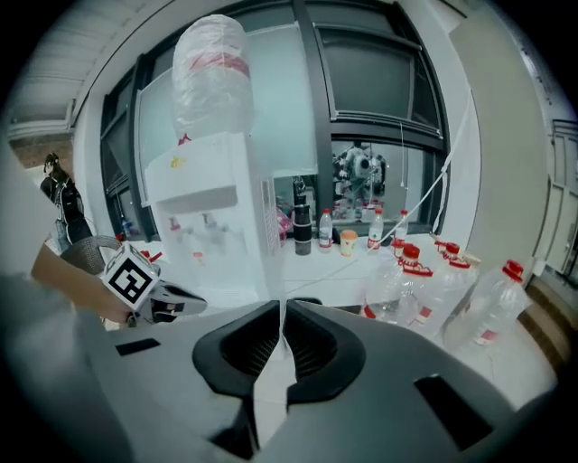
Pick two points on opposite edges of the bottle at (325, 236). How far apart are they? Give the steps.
Real span ~ 21.6 cm
Edge pixels: (325, 209), (325, 252)
Span in pixels = 252 - 209 = 43 px
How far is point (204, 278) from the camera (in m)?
0.362
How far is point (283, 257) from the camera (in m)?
0.689
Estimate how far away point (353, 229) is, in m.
0.874
